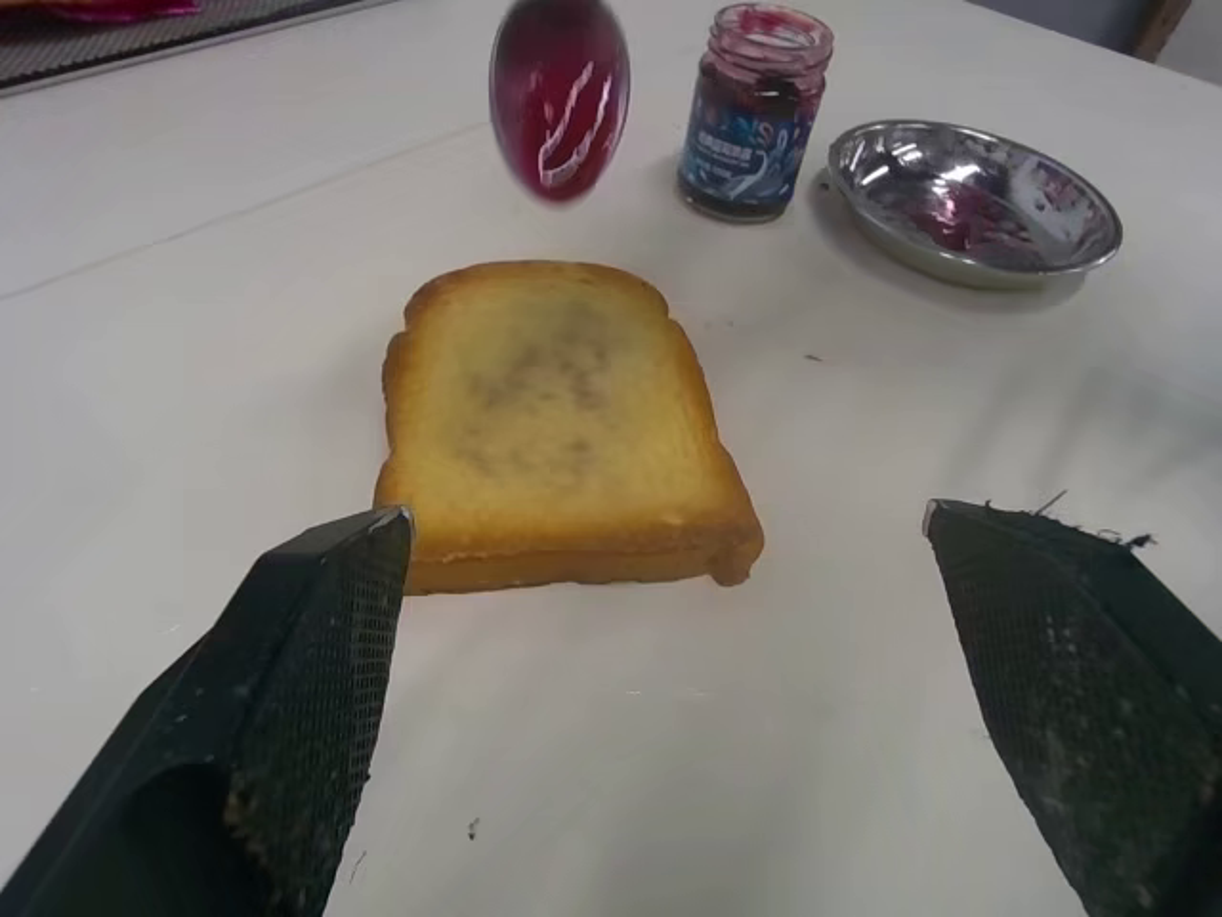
If this picture were rotated 90 degrees clockwise, which of the bread at pixel x=558, y=457 or the jam jar at pixel x=760, y=81 would be further left?
the bread

To line the bread at pixel x=558, y=457 up horizontally with the jam jar at pixel x=760, y=81 in the image, which way should it not slide, left or right?
left

If I tell a helper to swap the bread at pixel x=558, y=457 with the jam jar at pixel x=760, y=81, in which direction would they carry the bread at pixel x=558, y=457 across the image, left or right?
right

